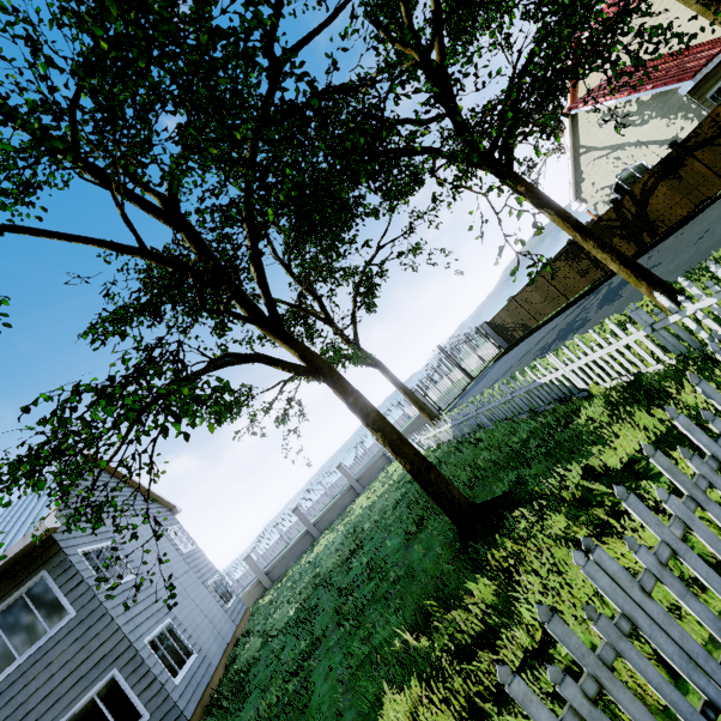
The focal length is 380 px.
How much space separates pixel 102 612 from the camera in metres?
9.84

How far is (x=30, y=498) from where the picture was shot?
42.3 ft

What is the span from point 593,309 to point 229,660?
58.1 feet

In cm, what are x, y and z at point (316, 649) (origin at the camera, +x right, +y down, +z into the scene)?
(-83, 561, 759)

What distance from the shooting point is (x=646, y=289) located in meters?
7.12

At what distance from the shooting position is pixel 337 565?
11769 millimetres

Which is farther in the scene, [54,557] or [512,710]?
[54,557]

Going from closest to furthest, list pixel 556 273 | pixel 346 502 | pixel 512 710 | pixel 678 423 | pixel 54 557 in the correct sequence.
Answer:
pixel 678 423 < pixel 512 710 < pixel 54 557 < pixel 556 273 < pixel 346 502

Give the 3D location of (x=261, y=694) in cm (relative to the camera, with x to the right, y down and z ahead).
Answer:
(-202, 688, 811)

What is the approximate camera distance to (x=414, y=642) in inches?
185

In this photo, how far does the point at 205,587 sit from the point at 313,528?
258 inches

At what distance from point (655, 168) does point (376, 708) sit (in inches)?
718

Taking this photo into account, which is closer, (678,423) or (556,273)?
(678,423)

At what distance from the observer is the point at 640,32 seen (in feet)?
15.7

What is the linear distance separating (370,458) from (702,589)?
48252 mm

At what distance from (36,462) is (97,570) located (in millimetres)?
9369

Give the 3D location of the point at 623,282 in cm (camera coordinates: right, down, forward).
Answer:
(958, -286, 1368)

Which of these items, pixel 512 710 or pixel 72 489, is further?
pixel 72 489

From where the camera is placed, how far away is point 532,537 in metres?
4.49

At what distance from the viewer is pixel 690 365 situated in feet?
15.4

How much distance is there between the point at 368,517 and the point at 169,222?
11545mm

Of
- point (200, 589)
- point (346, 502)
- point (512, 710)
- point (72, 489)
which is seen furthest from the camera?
point (346, 502)

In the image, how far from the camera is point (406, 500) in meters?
12.0
